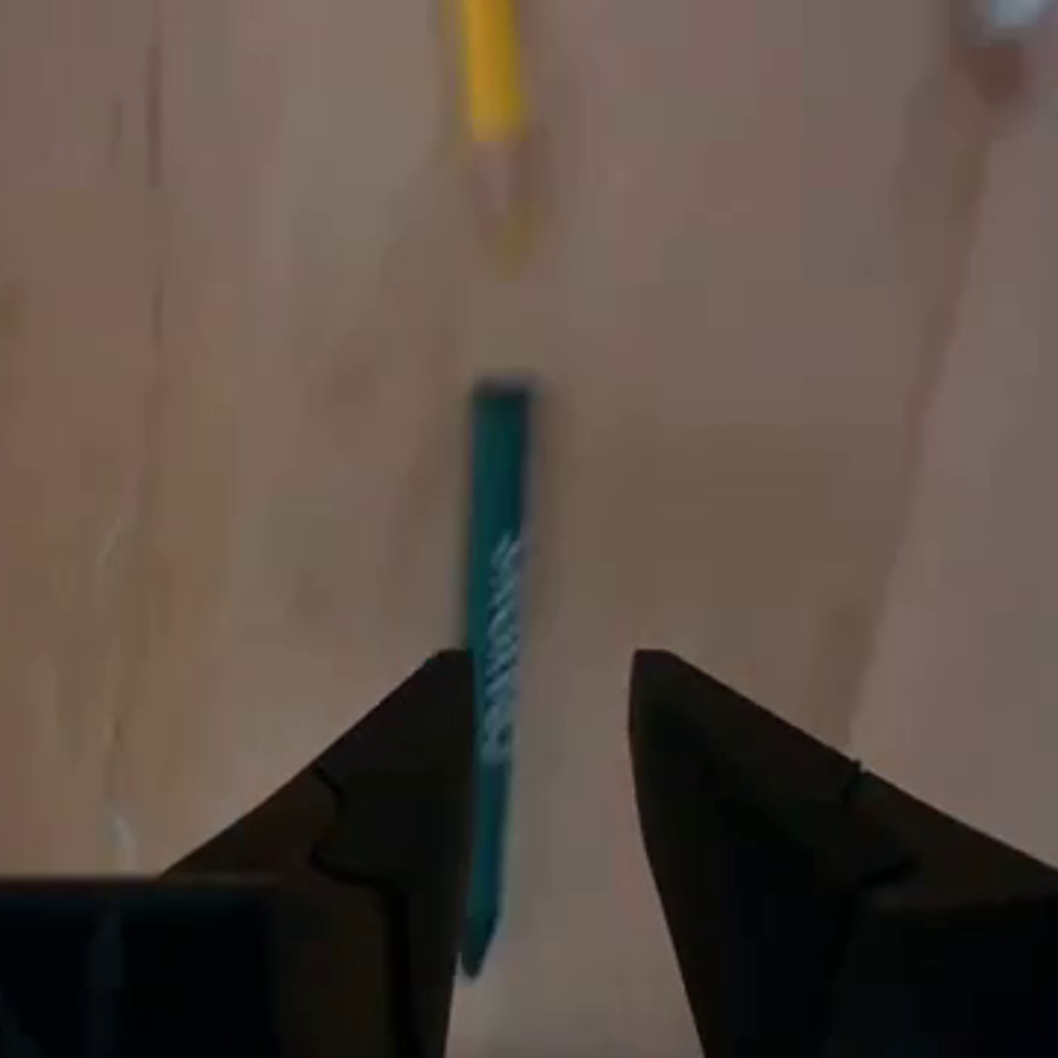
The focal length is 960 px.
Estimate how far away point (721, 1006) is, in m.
0.079
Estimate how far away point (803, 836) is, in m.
0.064
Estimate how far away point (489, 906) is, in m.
0.140
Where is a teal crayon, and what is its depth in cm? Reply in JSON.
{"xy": [504, 398], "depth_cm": 12.4}
